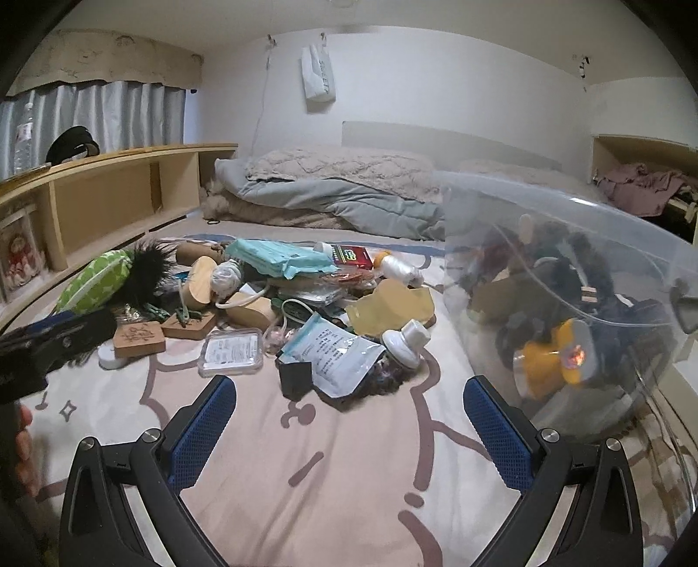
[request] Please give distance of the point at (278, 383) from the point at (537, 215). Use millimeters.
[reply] Looks like 251 millimeters.
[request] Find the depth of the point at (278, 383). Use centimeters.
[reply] About 24.6 centimeters.
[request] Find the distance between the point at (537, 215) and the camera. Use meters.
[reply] Its depth is about 0.121 meters.
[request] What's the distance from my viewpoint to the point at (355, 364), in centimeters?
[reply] 23.9 centimeters.
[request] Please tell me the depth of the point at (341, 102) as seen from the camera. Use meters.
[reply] About 1.012 meters.
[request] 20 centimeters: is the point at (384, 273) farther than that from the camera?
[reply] Yes.
